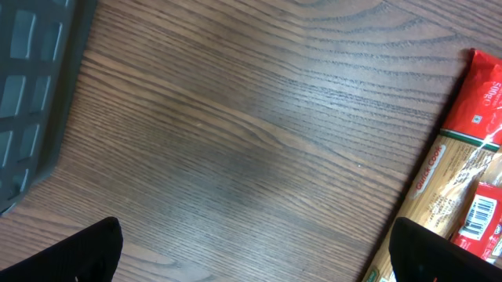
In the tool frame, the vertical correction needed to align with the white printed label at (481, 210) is 5.5 cm down.
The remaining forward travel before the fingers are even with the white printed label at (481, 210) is 7.4 cm.
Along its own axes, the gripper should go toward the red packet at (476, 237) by 16.8 cm right and 7.5 cm down.
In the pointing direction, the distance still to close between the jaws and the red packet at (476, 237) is 6.7 cm.
